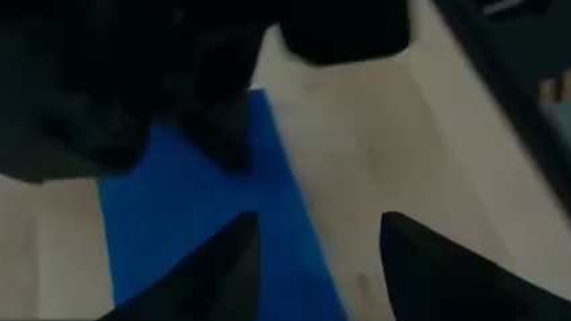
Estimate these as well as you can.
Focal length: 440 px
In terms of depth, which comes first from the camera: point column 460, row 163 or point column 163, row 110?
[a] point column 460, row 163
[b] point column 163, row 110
b

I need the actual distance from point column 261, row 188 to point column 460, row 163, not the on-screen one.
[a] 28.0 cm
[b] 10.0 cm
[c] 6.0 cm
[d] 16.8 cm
b

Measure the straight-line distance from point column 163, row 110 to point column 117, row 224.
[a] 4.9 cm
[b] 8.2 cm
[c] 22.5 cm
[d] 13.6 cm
d

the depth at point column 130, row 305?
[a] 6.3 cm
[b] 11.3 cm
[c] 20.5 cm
a

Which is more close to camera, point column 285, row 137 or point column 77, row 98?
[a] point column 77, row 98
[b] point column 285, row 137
a

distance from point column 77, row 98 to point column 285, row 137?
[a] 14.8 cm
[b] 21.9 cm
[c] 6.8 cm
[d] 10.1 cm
a

